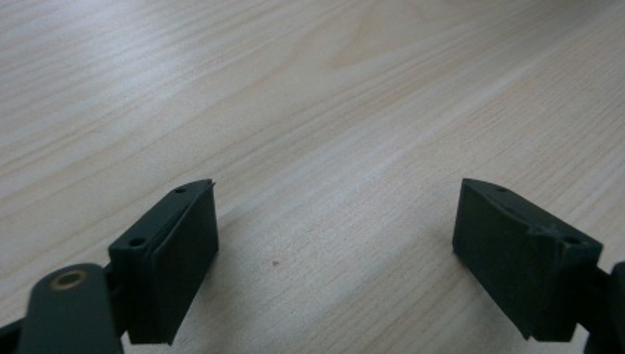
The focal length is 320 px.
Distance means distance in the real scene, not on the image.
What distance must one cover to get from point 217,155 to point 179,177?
16mm

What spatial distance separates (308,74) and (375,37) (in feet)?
0.135

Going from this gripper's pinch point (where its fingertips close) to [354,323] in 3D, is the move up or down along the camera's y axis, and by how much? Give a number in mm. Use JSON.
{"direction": "down", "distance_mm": 35}

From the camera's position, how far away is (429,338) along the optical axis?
0.300ft

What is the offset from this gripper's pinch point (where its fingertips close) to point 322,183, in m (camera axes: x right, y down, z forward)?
(-0.006, -0.005, 0.002)

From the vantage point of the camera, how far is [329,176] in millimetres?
117

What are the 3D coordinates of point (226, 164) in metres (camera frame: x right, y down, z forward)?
(-0.032, -0.005, 0.119)

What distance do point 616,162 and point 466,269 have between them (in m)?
0.078

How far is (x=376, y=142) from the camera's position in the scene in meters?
0.124

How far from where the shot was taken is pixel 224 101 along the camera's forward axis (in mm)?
134

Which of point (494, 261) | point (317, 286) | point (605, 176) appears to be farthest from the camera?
point (605, 176)

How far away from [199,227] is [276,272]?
32mm

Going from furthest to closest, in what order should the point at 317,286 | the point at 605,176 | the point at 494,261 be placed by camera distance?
1. the point at 605,176
2. the point at 317,286
3. the point at 494,261

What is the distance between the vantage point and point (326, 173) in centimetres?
11.7

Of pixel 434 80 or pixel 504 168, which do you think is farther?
pixel 434 80

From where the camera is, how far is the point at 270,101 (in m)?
0.134

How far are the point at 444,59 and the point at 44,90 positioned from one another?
0.177 m

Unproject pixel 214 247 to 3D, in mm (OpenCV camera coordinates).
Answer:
(-31, 22, 102)

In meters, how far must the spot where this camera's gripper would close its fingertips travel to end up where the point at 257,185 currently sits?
0.030

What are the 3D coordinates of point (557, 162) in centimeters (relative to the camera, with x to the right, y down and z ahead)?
(9.3, -0.6, 12.1)

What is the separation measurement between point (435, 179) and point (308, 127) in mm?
52

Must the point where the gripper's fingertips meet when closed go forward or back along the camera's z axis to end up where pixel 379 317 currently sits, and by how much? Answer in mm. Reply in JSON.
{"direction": "back", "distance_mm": 20}

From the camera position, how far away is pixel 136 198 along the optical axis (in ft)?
0.366

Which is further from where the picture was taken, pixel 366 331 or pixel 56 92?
pixel 56 92

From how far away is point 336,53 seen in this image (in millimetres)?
148

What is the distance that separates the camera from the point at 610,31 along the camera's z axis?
0.522 ft
